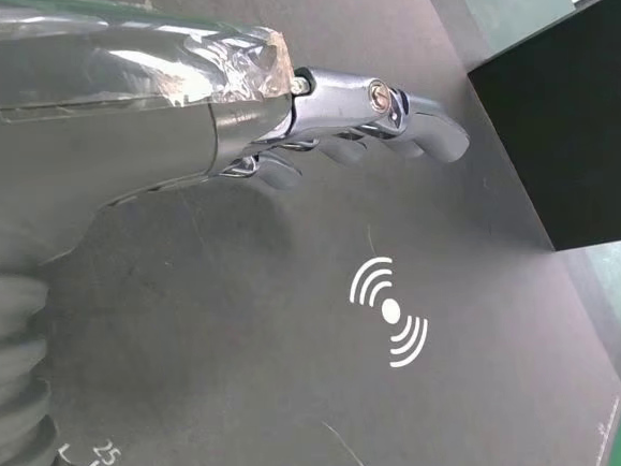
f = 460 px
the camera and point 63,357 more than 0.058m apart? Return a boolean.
true
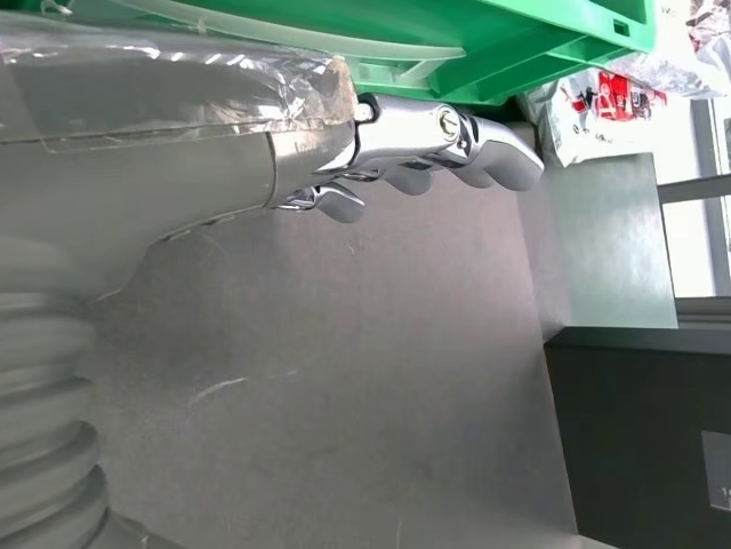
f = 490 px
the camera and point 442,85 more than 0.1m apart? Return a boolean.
true
